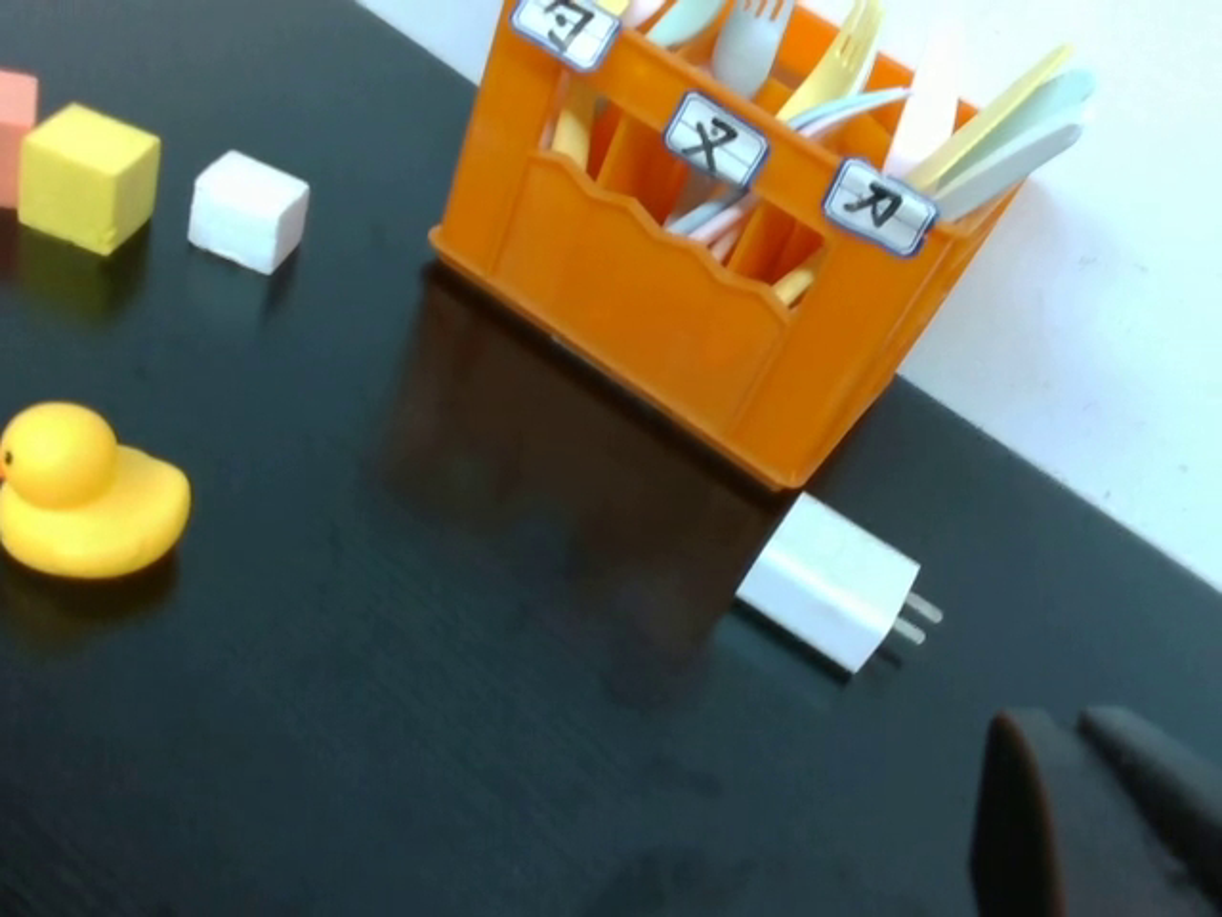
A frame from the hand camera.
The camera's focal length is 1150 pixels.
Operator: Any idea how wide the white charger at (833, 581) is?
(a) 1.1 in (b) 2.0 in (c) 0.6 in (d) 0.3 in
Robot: (b)
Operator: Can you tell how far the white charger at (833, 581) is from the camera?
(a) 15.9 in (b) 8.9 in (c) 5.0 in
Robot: (a)
